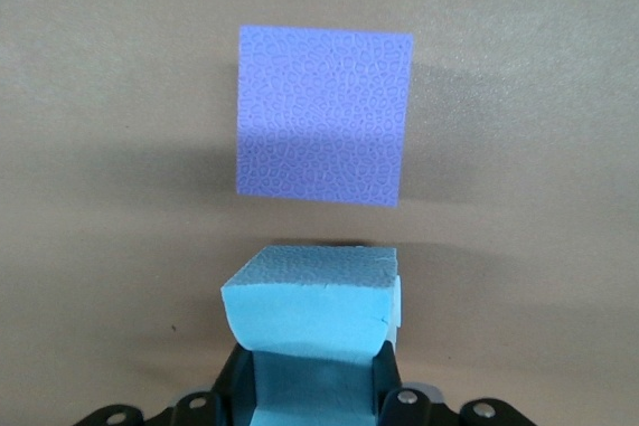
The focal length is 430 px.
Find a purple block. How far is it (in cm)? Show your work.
Pixel: (325, 113)
Endpoints: (315, 201), (326, 29)
Size in pixels = sqrt((326 - 315)^2 + (201 - 29)^2) = 172 px
Actual size ≈ 5.7 cm
Distance = focal length * actual size / size in pixels = 430 * 5.7 / 172 = 14.2 cm
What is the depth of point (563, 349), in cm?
21.7
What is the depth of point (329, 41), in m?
0.14
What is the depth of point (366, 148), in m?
0.15
